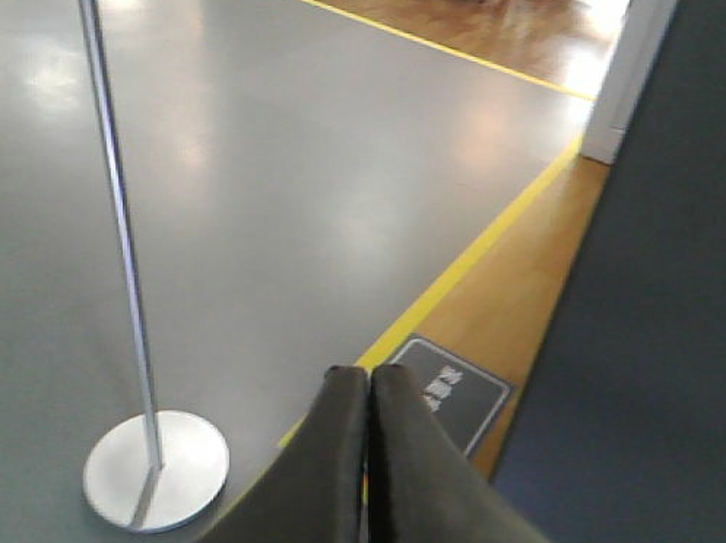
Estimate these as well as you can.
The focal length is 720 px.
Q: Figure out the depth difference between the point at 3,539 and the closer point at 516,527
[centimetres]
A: About 126 cm.
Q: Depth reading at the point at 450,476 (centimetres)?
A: About 8 cm.
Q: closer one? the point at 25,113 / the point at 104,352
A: The point at 104,352.
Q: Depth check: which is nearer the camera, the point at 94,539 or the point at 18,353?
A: The point at 94,539.
